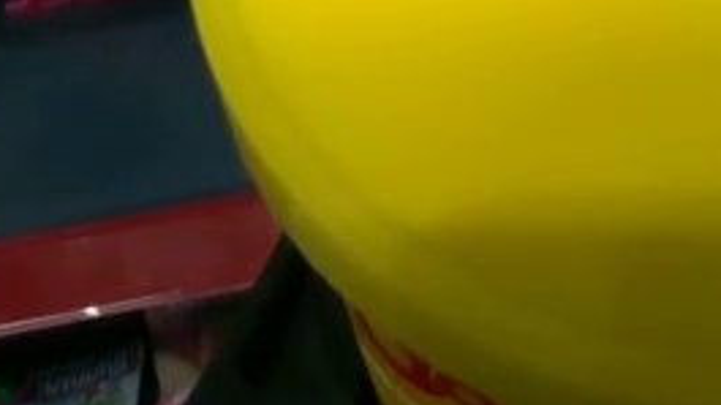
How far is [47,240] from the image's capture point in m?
0.39

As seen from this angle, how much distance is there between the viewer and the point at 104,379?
841 mm

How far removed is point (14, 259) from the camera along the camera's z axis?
39.0cm

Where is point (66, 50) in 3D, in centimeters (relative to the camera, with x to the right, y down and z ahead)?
(-14.6, -7.8, 48.6)

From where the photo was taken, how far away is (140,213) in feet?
1.26

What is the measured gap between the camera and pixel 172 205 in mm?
384

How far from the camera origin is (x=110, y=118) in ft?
1.43

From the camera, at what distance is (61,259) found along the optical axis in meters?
0.39

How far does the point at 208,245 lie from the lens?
38.7 centimetres

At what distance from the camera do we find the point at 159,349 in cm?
85.0

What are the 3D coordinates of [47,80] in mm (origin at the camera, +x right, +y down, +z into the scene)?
(-148, -60, 467)
